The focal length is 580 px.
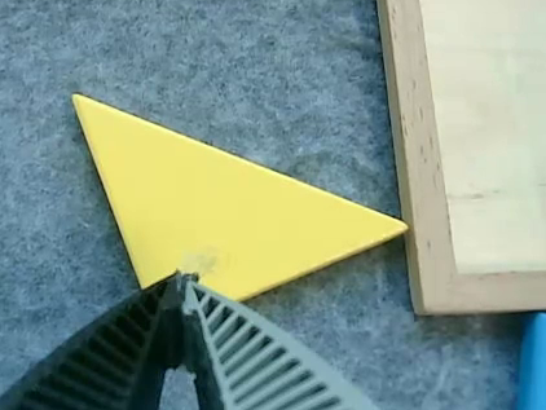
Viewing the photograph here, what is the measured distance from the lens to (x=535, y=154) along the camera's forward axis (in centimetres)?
16.4

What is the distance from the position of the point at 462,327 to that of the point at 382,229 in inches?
1.25

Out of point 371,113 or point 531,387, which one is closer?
point 531,387

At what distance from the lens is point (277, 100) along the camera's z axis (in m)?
0.164

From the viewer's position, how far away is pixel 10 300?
0.144 metres

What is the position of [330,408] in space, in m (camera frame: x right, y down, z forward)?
(0.008, 0.029, 0.086)

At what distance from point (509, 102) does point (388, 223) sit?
0.052m

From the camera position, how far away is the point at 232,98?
0.537 ft

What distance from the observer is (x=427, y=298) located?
0.146 metres

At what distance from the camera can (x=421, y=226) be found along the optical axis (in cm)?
15.0

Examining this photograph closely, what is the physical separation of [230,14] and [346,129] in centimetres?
4.8

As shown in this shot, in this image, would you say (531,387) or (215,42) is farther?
(215,42)

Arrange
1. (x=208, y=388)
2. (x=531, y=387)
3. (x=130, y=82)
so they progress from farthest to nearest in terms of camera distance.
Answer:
(x=130, y=82) → (x=531, y=387) → (x=208, y=388)

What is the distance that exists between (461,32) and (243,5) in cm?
6.3

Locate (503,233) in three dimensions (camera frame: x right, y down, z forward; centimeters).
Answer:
(5.9, 0.7, 15.7)

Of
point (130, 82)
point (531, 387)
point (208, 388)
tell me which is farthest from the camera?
point (130, 82)

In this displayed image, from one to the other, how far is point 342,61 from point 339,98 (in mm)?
12

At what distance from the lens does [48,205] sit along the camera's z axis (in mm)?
152

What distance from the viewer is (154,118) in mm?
160

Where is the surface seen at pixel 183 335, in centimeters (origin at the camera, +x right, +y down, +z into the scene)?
(-1.8, 2.6, 11.4)

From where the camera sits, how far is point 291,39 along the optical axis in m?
0.170

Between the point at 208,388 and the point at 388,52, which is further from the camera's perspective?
the point at 388,52
